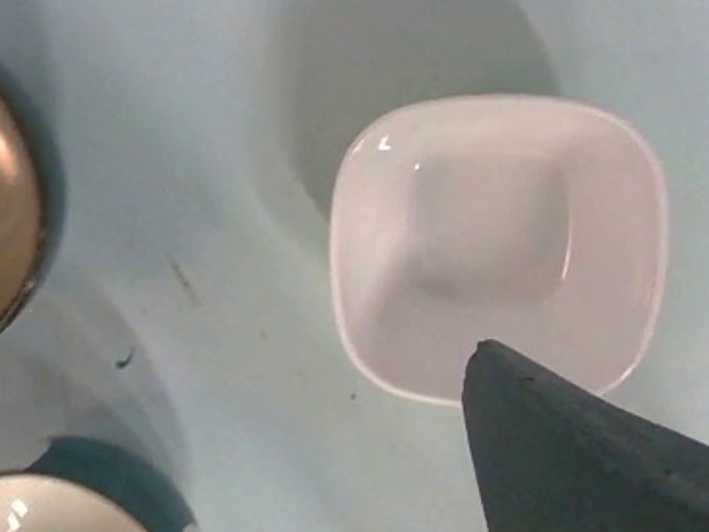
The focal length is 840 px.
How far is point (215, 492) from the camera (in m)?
0.371
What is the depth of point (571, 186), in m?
0.303
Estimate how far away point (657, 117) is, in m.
0.292
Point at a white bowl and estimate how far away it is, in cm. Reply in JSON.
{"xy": [495, 244], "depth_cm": 31.5}
